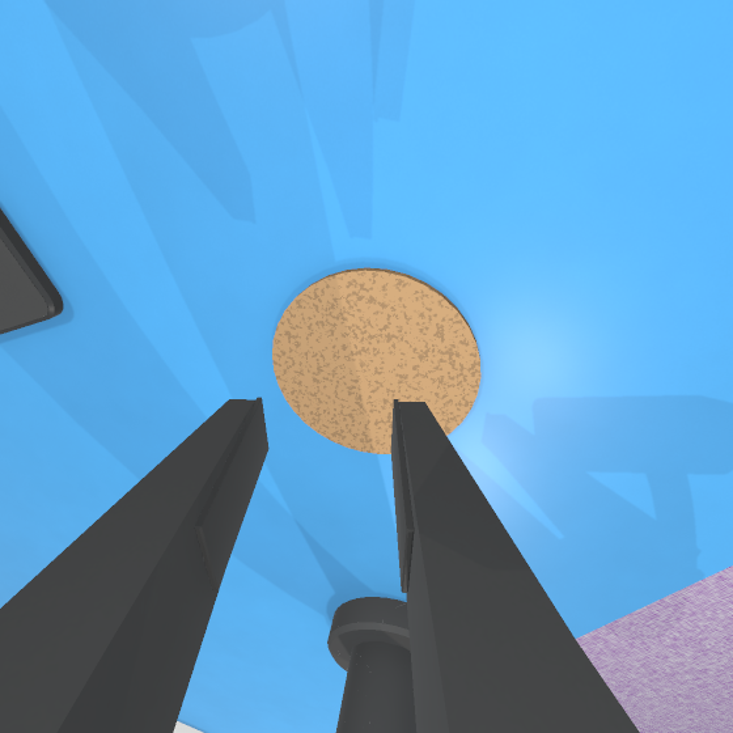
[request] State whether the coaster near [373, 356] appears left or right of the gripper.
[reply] right
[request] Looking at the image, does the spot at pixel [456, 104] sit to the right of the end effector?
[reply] Yes
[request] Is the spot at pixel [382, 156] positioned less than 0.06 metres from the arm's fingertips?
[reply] No
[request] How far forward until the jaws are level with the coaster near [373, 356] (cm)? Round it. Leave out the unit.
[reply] 7
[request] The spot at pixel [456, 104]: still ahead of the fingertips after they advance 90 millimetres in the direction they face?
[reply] No
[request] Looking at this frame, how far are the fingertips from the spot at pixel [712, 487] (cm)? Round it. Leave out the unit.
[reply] 19
